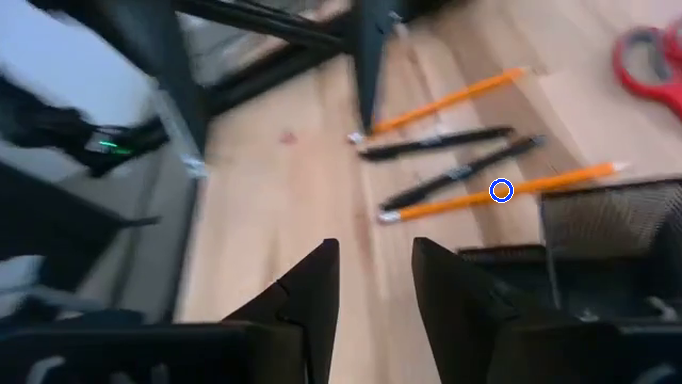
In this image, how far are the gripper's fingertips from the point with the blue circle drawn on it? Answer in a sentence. The separation between the fingertips and the point with the blue circle drawn on it measures 7.7 in.
